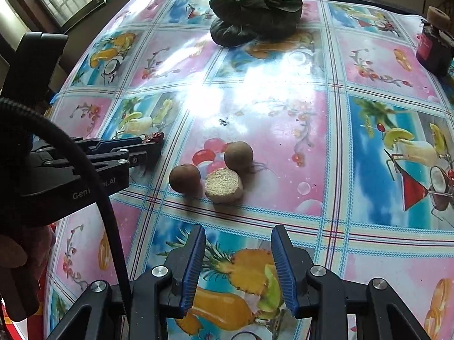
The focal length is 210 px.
I'm curious how wide the small brown round fruit at (184, 178) is. Report lengths in mm.
25

Estimate depth: the small brown round fruit at (184, 178). Report lengths in mm.
157

